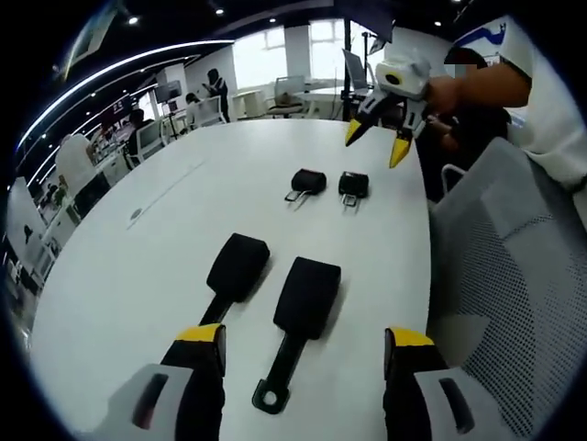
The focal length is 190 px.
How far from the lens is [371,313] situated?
0.589 feet

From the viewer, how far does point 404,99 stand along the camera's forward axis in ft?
0.76

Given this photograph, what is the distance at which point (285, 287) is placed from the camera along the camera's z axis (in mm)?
177

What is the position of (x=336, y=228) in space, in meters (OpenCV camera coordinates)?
(0.049, -0.008, 0.266)

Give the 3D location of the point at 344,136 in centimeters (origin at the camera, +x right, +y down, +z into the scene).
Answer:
(13.4, -29.8, 52.8)

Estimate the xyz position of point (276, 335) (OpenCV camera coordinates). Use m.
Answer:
(-0.024, 0.100, 0.171)

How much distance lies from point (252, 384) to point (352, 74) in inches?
46.01

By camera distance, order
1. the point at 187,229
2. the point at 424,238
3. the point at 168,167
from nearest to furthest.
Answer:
the point at 424,238
the point at 187,229
the point at 168,167

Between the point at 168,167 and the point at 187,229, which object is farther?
the point at 168,167

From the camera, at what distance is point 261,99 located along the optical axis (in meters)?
3.23

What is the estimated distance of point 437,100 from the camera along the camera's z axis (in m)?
0.20

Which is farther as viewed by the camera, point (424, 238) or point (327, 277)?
point (424, 238)

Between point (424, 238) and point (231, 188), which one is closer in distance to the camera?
point (424, 238)

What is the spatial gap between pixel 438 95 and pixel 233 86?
5253mm

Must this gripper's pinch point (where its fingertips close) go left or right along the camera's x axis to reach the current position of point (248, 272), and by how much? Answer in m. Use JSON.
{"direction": "left", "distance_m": 0.060}

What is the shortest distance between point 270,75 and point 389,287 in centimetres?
506.0

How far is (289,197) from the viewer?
0.32 m

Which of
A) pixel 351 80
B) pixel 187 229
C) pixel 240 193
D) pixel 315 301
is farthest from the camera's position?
pixel 351 80

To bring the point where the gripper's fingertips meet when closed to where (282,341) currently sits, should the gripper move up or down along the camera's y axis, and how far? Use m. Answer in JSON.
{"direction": "down", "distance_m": 0.044}

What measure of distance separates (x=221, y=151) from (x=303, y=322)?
0.54 meters

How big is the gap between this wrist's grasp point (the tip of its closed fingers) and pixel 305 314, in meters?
0.04

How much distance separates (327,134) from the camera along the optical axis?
541 millimetres

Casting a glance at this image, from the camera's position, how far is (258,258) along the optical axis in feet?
0.69

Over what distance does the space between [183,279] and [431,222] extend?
39.2 cm

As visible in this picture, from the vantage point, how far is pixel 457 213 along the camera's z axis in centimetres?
22.4

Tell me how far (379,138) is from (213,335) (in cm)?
63.8

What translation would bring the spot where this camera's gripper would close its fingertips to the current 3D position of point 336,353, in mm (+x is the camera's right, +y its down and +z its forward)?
(30, 53, 40)
